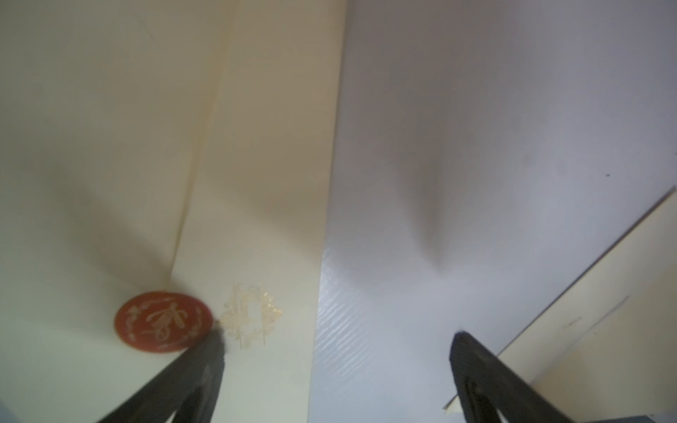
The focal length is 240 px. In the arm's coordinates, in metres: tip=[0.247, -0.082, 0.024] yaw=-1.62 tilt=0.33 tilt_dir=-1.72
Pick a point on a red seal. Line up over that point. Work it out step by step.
Red seal: pixel (163, 323)
Where the gripper would land: (324, 306)
Offset right in the image ≈ -0.062 m
Offset up in the image ≈ 0.014 m (measured in the arm's xy plane; from this camera angle, the point appears below the landing spot)
Image right, in the arm's axes = (cos(yaw), sin(yaw)) = (cos(-1.62), sin(-1.62)) = (-0.049, -0.999)
Image up, in the arm's axes = (-sin(yaw), cos(yaw)) = (0.999, -0.049)
Move = offset right × image right + offset up × image up = -0.062 × (-0.049, -0.999) + 0.014 × (0.999, -0.049) = (0.017, 0.061) m
Target = tip + move = (0.247, -0.082) + (0.017, 0.061) = (0.264, -0.021) m
Length of the move = √(0.017² + 0.061²) = 0.063 m
Lined up already (within 0.02 m)? 0.063 ≥ 0.02, so no
